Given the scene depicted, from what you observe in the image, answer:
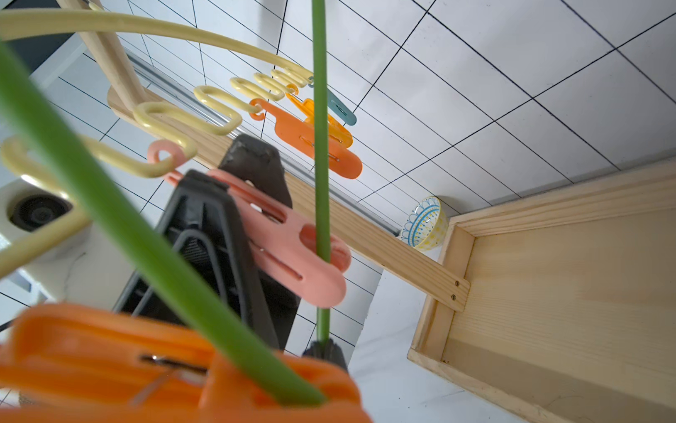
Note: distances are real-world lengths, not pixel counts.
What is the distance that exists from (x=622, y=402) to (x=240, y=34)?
640mm

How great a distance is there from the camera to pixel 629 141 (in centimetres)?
34.0

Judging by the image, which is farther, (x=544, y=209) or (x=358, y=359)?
(x=358, y=359)

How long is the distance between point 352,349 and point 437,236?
393 mm

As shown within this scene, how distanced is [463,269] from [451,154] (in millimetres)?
180

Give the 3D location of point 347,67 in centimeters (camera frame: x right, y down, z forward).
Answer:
(1.3, -20.8, 42.7)

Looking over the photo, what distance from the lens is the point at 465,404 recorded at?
0.381 meters

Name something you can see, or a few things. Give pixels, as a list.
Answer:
- thin stem (321, 195)
- orange clothespin (236, 407)

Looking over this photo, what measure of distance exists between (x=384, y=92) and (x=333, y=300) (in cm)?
40.7

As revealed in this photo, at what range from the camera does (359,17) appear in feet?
1.158

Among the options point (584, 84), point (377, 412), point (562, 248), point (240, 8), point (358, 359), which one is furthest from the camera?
point (358, 359)

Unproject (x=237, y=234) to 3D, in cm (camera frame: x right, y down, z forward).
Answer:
(-2.9, 0.6, 7.7)

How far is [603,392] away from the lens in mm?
268

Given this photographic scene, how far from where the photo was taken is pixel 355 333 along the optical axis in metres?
0.771

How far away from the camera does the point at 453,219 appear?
1.660 ft

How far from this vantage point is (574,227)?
36.4 cm

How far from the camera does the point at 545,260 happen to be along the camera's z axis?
376mm

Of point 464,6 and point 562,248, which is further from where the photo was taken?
point 562,248
